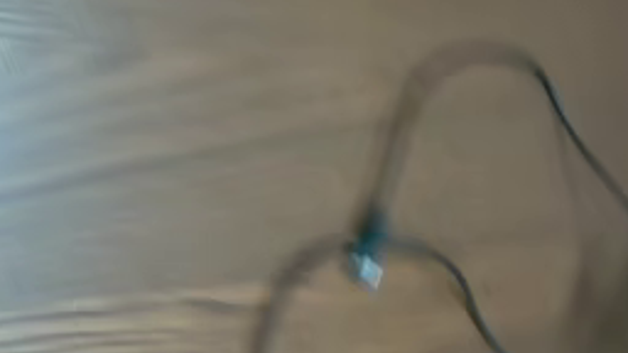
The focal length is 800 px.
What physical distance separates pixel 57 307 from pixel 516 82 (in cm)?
36.7

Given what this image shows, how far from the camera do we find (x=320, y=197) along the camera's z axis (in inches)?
17.98

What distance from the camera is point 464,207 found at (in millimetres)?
544

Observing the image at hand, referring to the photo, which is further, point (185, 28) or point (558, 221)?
point (558, 221)

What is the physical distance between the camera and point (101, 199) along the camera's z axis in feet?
1.188

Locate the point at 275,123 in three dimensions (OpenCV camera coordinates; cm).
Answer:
(-2.2, -2.8, 43.6)

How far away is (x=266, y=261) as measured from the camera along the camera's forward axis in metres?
0.429

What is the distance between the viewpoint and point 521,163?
23.14 inches

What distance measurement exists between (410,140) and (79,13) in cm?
23.0

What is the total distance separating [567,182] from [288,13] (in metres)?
0.283

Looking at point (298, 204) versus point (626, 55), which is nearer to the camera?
point (298, 204)

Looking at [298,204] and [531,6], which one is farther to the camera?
[531,6]

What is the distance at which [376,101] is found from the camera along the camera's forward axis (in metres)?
0.489

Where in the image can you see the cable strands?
(459, 285)

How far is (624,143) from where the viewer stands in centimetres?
67.9

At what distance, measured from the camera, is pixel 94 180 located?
359 millimetres

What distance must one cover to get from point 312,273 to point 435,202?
111mm

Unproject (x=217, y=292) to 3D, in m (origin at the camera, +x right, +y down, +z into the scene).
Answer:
(-0.050, 0.060, 0.407)
